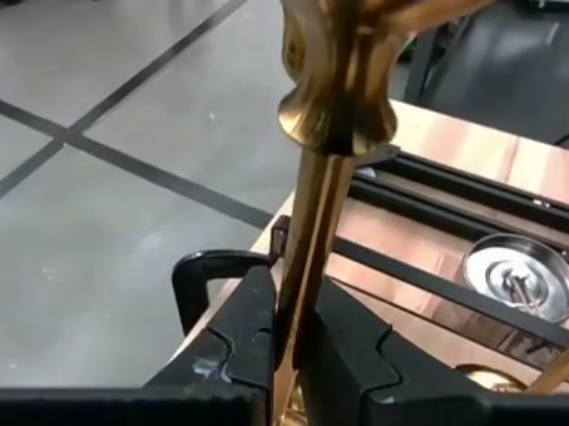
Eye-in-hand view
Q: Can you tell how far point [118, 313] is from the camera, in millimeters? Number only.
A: 1257
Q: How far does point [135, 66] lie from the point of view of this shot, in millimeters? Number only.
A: 2083
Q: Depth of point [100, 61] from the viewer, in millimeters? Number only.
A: 2102
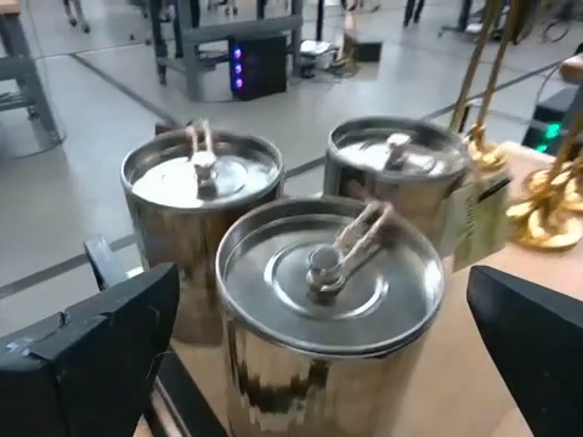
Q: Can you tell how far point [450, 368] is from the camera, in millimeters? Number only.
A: 209
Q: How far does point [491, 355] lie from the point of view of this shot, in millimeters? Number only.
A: 96
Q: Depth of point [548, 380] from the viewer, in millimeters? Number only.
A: 78
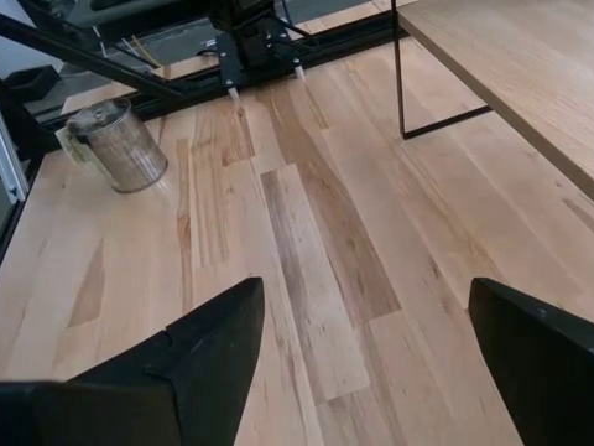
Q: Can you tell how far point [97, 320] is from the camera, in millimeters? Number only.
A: 409
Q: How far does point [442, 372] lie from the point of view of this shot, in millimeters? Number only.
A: 285
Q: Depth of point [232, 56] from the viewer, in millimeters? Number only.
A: 686
